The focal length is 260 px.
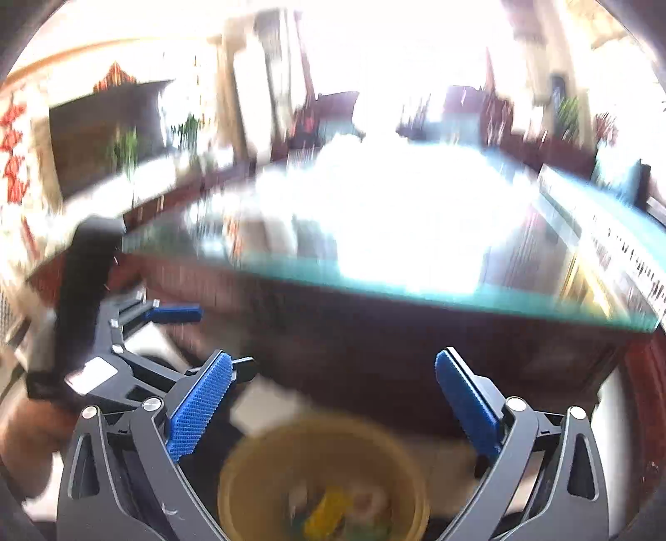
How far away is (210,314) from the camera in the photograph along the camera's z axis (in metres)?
0.43

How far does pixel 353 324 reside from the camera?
281mm

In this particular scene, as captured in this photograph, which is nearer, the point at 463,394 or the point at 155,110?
the point at 463,394

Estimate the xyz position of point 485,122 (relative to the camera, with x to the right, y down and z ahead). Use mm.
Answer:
(1355, -1383, 1631)

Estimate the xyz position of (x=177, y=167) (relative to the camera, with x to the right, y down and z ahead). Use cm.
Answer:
(-144.4, -104.7, 191.3)

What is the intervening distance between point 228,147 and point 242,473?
2.94 m

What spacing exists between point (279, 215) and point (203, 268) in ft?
0.54

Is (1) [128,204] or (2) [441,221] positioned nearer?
(2) [441,221]

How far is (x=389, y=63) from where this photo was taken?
1832 mm

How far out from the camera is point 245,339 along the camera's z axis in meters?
0.41

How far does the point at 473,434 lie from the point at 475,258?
20.6 cm

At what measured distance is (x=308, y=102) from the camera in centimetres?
223.8

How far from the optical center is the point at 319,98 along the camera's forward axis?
7.157 feet

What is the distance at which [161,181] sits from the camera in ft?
5.89

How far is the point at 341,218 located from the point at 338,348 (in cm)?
18.7

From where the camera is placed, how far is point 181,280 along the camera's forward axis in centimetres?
43.2

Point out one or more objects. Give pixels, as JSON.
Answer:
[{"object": "yellow carton", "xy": [329, 514]}]
